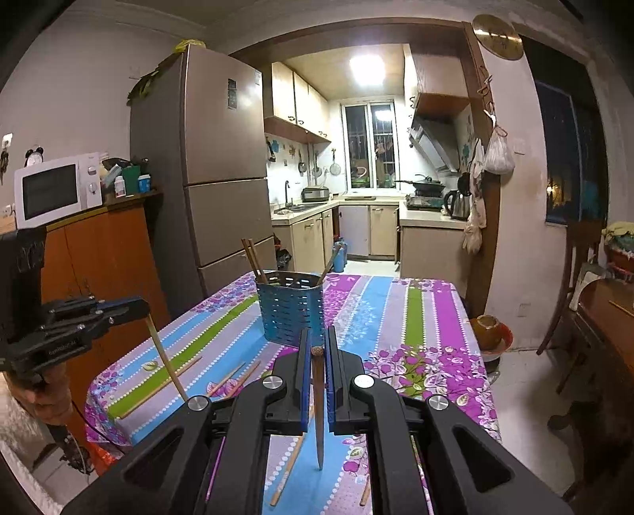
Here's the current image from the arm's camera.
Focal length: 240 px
Prompt: In terms of depth, which comes first from the camera: the blue slotted utensil holder @ (291, 309) or the point at (169, 259)?
Response: The blue slotted utensil holder @ (291, 309) is closer.

Prompt: In terms of depth, which comes first from the camera: the bowl @ (489, 331) or the point at (359, 121)?
Response: The bowl @ (489, 331) is closer.

Prompt: In terms of depth, which comes first from the camera: the point at (283, 135) or the fridge @ (222, 190)?
Response: The fridge @ (222, 190) is closer.

Prompt: In terms of depth, which comes first from the camera: the point at (312, 255) or the point at (247, 117)?
Response: The point at (247, 117) is closer.

Prompt: In terms of depth, which comes first from the camera: the point at (380, 75) or the point at (495, 265)?
Response: The point at (495, 265) is closer.

Prompt: Using depth, how far is the bowl @ (489, 331) from the fridge @ (222, 190)?
Response: 60 inches or so.

Prompt: If you stretched a string from the blue slotted utensil holder @ (291, 309) straight to the point at (283, 135), how long would it be?
Response: My estimate is 103 inches.

Prompt: Could you work out the distance between the point at (169, 259) and the point at (312, 255)?
Response: Just about 55 inches.

